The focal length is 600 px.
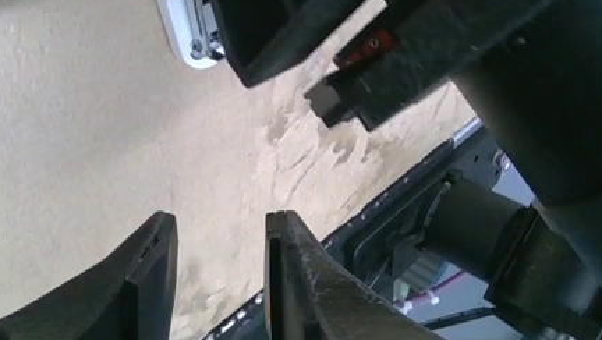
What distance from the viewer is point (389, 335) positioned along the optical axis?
76 millimetres

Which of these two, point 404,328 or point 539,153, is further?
point 539,153

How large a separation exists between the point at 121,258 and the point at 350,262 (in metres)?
0.315

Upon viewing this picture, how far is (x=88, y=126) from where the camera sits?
22.4cm

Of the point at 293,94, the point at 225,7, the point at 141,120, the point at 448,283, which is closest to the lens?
the point at 225,7

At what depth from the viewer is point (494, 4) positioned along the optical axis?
3.85 inches

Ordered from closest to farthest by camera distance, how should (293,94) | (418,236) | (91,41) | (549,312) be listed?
(91,41) < (293,94) < (549,312) < (418,236)

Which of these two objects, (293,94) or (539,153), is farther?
(293,94)

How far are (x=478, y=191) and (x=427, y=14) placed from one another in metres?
0.362

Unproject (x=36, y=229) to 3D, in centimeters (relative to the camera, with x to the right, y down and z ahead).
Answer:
(-10.2, 2.3, 22.7)

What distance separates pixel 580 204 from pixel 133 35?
167 millimetres

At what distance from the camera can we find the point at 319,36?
12.6cm

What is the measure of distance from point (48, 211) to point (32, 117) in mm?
41

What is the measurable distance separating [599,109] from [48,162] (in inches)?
7.25

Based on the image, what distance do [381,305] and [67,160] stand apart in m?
0.168

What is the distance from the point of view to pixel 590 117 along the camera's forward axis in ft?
0.352

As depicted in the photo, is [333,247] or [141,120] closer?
[141,120]

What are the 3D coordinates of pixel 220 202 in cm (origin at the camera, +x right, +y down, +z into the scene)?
(-4.1, 1.6, 30.1)

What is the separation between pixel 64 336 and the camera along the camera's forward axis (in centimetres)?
7.2

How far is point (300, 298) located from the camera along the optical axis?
9.2 cm

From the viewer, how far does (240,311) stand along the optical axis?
13.94 inches

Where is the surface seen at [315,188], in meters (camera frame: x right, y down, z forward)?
(0.008, 0.011, 0.361)

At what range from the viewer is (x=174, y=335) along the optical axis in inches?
12.59
